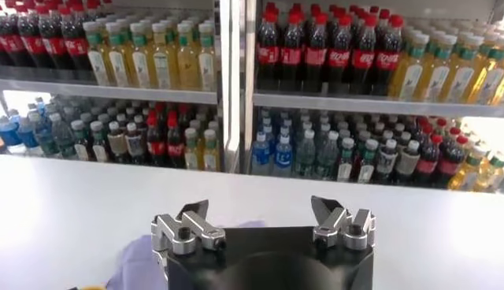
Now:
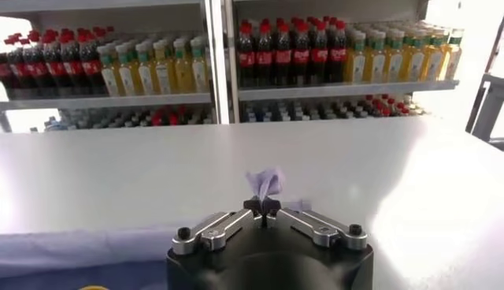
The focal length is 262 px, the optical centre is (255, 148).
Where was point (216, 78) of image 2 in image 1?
[228, 75]
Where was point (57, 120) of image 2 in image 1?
[45, 102]
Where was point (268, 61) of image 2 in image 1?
[296, 60]
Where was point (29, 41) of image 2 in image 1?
[3, 7]
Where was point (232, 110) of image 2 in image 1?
[244, 116]
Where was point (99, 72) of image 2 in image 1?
[85, 54]
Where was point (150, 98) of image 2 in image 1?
[144, 92]
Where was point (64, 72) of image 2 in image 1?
[44, 50]
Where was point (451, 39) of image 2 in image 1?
out of view
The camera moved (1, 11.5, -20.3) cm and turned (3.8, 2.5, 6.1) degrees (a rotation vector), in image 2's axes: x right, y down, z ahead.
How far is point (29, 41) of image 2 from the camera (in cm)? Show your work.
Match in image 1: (3, 7)
Lens distortion: small
Without the rotation = (3, 7) rotated by (-3.8, -2.5, -6.1) degrees = (-25, 51)
Shift in x = -25 - 29 = -54 px
Pixels from centre = -25 - 255 = -280 px
Depth = (focal length · move right - pixels from centre · move ahead) / shift = (262 · 1 - (-280) · (-20.3)) / (-54) = (262 - 5684) / (-54) = -5422 / (-54) = 100.4 cm
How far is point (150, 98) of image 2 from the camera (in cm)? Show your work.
Match in image 1: (144, 92)
Lens distortion: small
Without the rotation = (144, 92) rotated by (-3.8, -2.5, -6.1) degrees = (127, 122)
Shift in y = 122 - 98 = 24 px
Pixels from centre = 122 - 148 = -26 px
Depth = (focal length · move down - pixels from centre · move ahead) / shift = (262 · 11.5 - (-26) · (-20.3)) / 24 = (3013 - 527.8) / 24 = 2485.2 / 24 = 103.5 cm
